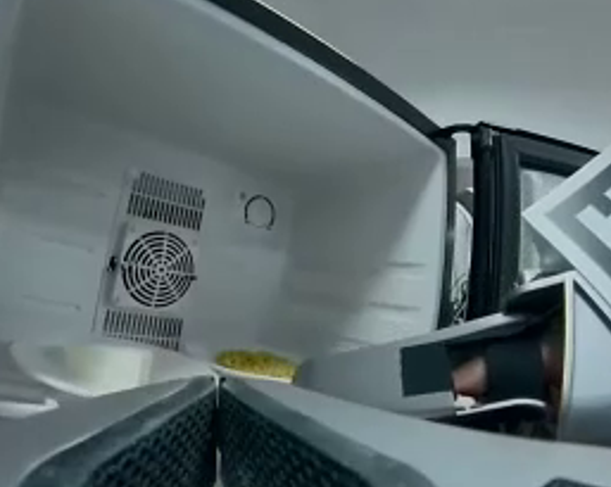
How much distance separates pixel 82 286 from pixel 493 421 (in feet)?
1.10

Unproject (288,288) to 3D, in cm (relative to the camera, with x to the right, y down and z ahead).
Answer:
(-2.0, 5.7, 45.9)

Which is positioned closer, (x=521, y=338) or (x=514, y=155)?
(x=521, y=338)

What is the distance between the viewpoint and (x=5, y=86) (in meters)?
0.16

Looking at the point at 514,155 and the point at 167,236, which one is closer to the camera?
the point at 514,155

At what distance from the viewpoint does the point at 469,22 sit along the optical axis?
2.62 metres

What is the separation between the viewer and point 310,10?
8.996 ft

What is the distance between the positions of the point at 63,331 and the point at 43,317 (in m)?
0.02

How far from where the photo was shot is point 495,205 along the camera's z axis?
1.022ft

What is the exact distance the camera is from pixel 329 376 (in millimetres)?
158

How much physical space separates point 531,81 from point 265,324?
286.2 centimetres

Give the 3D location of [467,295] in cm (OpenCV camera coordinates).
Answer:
(14.5, 4.8, 32.5)

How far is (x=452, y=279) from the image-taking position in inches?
13.38

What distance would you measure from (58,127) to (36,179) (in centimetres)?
5.6

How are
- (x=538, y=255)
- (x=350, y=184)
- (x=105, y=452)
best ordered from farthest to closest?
(x=350, y=184) → (x=538, y=255) → (x=105, y=452)

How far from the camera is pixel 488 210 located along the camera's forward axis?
0.32 metres

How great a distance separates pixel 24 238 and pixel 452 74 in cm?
306.9

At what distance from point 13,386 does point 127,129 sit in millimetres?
257

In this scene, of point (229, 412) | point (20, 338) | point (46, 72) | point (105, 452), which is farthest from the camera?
point (20, 338)

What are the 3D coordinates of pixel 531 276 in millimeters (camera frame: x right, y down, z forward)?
(203, 33, 316)

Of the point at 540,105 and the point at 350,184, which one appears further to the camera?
the point at 540,105

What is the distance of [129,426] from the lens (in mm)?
75

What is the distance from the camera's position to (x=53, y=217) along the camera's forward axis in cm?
28.2
